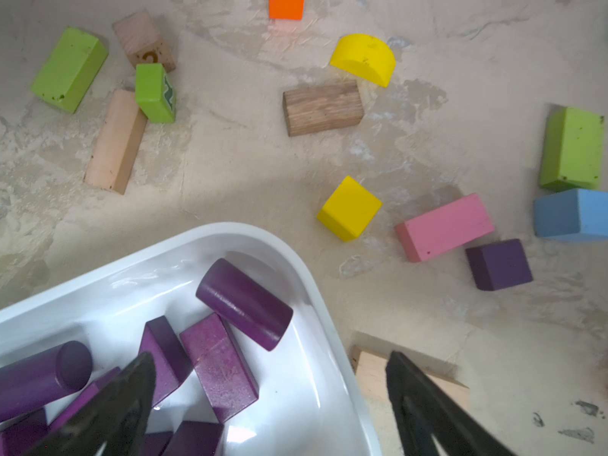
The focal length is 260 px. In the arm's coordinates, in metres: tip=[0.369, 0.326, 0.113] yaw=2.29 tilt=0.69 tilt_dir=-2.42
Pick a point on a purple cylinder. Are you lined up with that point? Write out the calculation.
Purple cylinder: pixel (244, 304)
Going straight down, the gripper lands at: (273, 337)
Offset right in the image ≈ -0.019 m
Offset up in the image ≈ 0.019 m
Image right, in the arm's axes = (cos(yaw), sin(yaw)) = (cos(2.29), sin(2.29)) = (-0.659, 0.752)
Image up, in the arm's axes = (-sin(yaw), cos(yaw)) = (-0.752, -0.659)
Move = offset right * image right + offset up * image up = -0.019 * (-0.659, 0.752) + 0.019 * (-0.752, -0.659) = (-0.002, -0.027) m
New position = tip + move = (0.369, 0.326) + (-0.002, -0.027) = (0.367, 0.299) m
Length of the move = sqrt((-0.002)^2 + (-0.027)^2) = 0.027 m
Lined up (within 0.02 m)? 0.027 >= 0.02, so no
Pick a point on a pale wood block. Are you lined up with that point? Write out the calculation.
Pale wood block: pixel (370, 373)
Going straight down, the gripper lands at: (273, 337)
Offset right in the image ≈ 0.066 m
Offset up in the image ≈ -0.023 m
Image right, in the arm's axes = (cos(yaw), sin(yaw)) = (cos(2.29), sin(2.29)) = (-0.659, 0.752)
Image up, in the arm's axes = (-sin(yaw), cos(yaw)) = (-0.752, -0.659)
Move = offset right * image right + offset up * image up = 0.066 * (-0.659, 0.752) + (-0.023) * (-0.752, -0.659) = (-0.026, 0.065) m
New position = tip + move = (0.369, 0.326) + (-0.026, 0.065) = (0.343, 0.391) m
Length of the move = sqrt((-0.026)^2 + 0.065^2) = 0.070 m
Lined up (within 0.02 m)? 0.070 >= 0.02, so no
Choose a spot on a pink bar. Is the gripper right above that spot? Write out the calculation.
Pink bar: pixel (444, 226)
Going straight down, the gripper lands at: (273, 337)
Offset right in the image ≈ 0.126 m
Offset up in the image ≈ 0.071 m
Image right, in the arm's axes = (cos(yaw), sin(yaw)) = (cos(2.29), sin(2.29)) = (-0.659, 0.752)
Image up, in the arm's axes = (-sin(yaw), cos(yaw)) = (-0.752, -0.659)
Move = offset right * image right + offset up * image up = 0.126 * (-0.659, 0.752) + 0.071 * (-0.752, -0.659) = (-0.136, 0.048) m
New position = tip + move = (0.369, 0.326) + (-0.136, 0.048) = (0.233, 0.374) m
Length of the move = sqrt((-0.136)^2 + 0.048^2) = 0.144 m
Lined up (within 0.02 m)? 0.144 >= 0.02, so no
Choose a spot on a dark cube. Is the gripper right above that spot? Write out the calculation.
Dark cube: pixel (498, 265)
Going straight down, the gripper lands at: (273, 337)
Offset right in the image ≈ 0.163 m
Offset up in the image ≈ 0.045 m
Image right, in the arm's axes = (cos(yaw), sin(yaw)) = (cos(2.29), sin(2.29)) = (-0.659, 0.752)
Image up, in the arm's axes = (-sin(yaw), cos(yaw)) = (-0.752, -0.659)
Move = offset right * image right + offset up * image up = 0.163 * (-0.659, 0.752) + 0.045 * (-0.752, -0.659) = (-0.141, 0.093) m
New position = tip + move = (0.369, 0.326) + (-0.141, 0.093) = (0.228, 0.419) m
Length of the move = sqrt((-0.141)^2 + 0.093^2) = 0.169 m
Lined up (within 0.02 m)? 0.169 >= 0.02, so no
